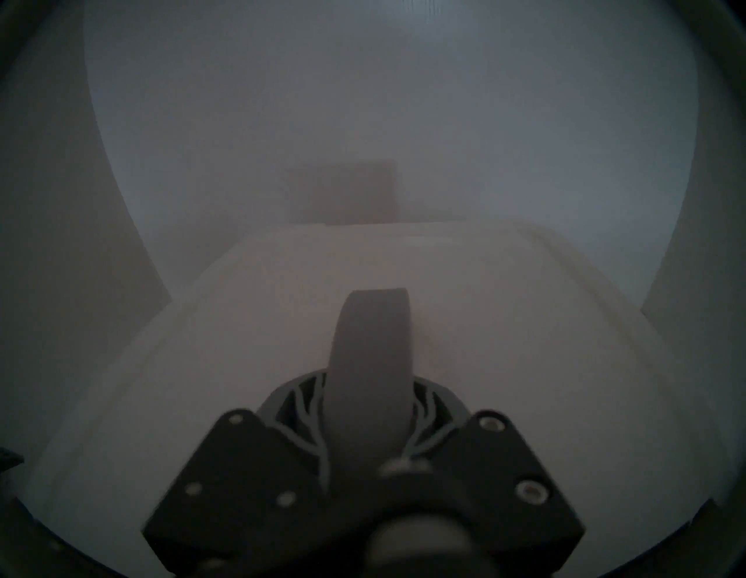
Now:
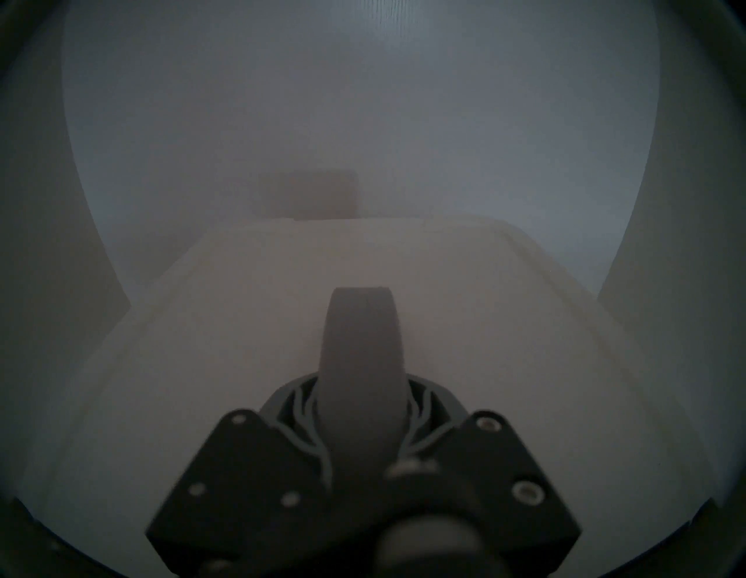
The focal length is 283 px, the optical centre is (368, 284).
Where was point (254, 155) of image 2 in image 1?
[289, 149]
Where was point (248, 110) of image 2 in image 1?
[281, 103]
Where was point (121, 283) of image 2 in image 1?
[163, 280]
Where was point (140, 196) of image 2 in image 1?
[178, 195]
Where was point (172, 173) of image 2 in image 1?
[208, 171]
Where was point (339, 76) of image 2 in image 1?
[374, 62]
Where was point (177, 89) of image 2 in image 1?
[208, 85]
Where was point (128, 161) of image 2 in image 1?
[164, 160]
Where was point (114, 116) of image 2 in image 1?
[147, 116]
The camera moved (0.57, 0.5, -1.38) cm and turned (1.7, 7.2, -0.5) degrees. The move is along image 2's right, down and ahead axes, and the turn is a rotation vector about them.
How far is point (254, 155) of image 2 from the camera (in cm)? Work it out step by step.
Same point in image 1: (289, 149)
Lens distortion: small
With the camera's turn undone = (289, 149) rotated by (-1.7, -7.2, 0.5) degrees = (252, 153)
Parallax in x = 252 - 254 = -2 px, too small to triangulate
Depth ≈ 38.6 cm
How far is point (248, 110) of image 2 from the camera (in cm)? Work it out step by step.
Same point in image 1: (281, 103)
Lens distortion: too large to triangulate
Depth ≈ 35.3 cm
